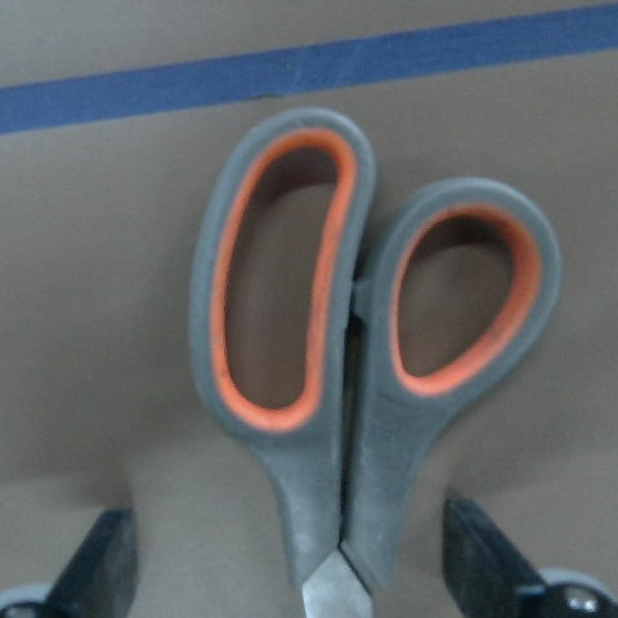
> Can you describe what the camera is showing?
A pair of scissors with grey and orange handles lies on a plain brownish-grey surface, with only the start of the blades in view. A strip of blue tape runs across the surface beyond the handles. Dark gripper fingers show at the two lower corners.
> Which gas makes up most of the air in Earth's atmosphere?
Nitrogen
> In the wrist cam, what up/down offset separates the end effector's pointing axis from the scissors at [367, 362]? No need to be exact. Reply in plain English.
Looking through the wrist camera, the vertical separation between the gripper's forward line and the scissors at [367, 362] is 5 centimeters up.
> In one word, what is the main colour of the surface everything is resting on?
Brown
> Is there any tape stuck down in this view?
Yes, a blue strip.
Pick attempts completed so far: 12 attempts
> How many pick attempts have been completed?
12 pick attempts have been completed so far.
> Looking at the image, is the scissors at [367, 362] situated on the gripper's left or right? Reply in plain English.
To center on the scissors at [367, 362], the arm must translate right.
